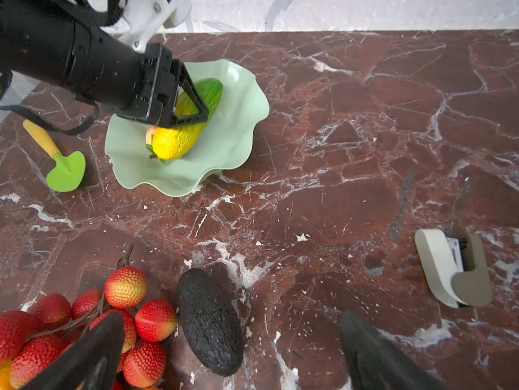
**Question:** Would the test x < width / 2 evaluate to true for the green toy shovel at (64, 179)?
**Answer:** yes

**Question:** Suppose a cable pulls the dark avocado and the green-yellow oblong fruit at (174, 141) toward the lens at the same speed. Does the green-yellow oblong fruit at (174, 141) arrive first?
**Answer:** no

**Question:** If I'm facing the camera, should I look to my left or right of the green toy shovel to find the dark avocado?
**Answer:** left

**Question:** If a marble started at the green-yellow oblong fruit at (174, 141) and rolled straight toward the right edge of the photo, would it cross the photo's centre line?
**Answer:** yes

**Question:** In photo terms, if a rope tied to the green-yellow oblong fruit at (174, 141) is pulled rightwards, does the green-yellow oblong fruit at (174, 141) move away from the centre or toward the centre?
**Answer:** toward the centre

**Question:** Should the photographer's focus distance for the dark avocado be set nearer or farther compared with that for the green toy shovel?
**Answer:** nearer

